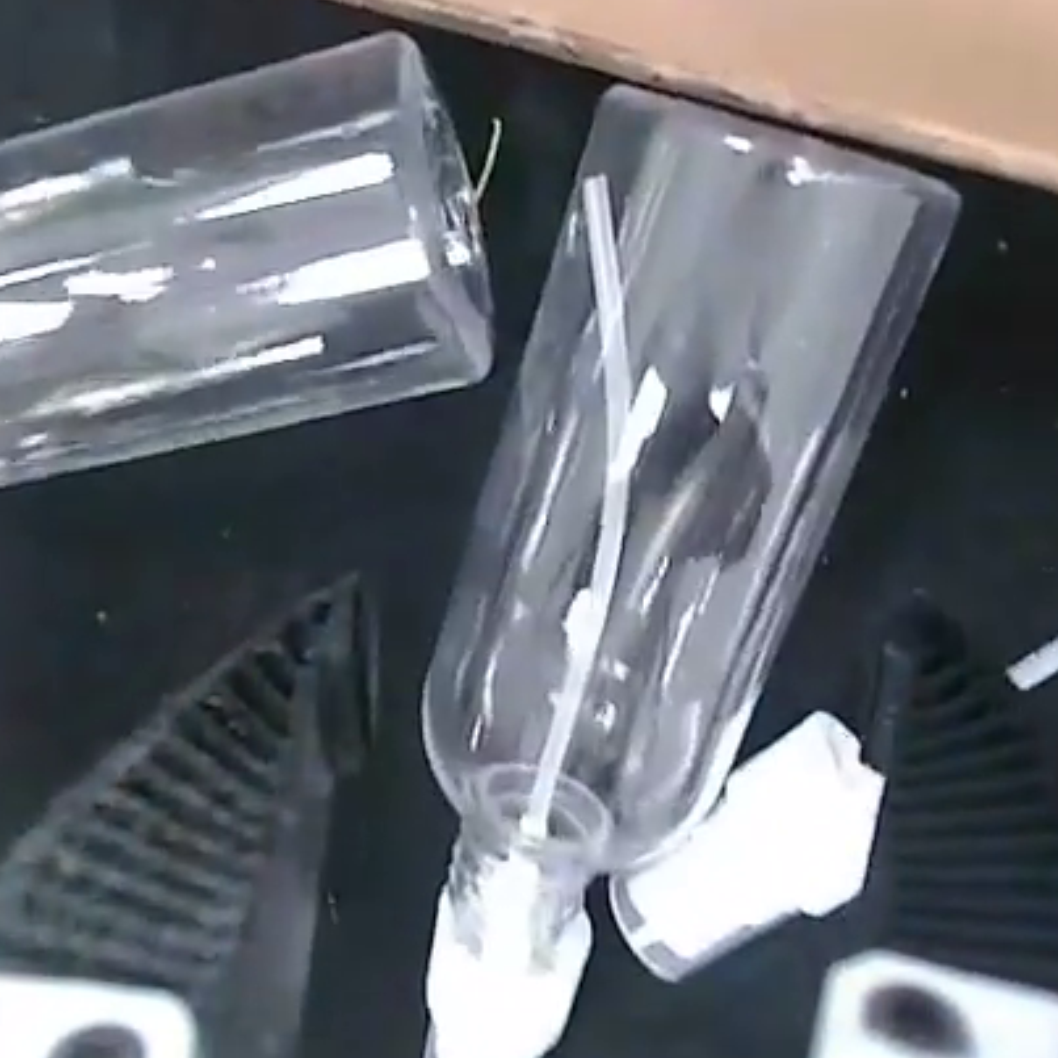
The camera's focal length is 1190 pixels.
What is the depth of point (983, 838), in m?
0.091
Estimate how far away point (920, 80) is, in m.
0.150
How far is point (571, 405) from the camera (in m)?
0.138
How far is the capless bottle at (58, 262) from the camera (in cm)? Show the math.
Actual size ~ 4.1 cm
Edge pixels: (29, 134), (105, 464)
Apparent size = sqrt((105 - 29)**2 + (464 - 134)**2) = 339 px
Distance = focal length * actual size / apparent size = 1190 * 4.1 / 339 = 14.4 cm
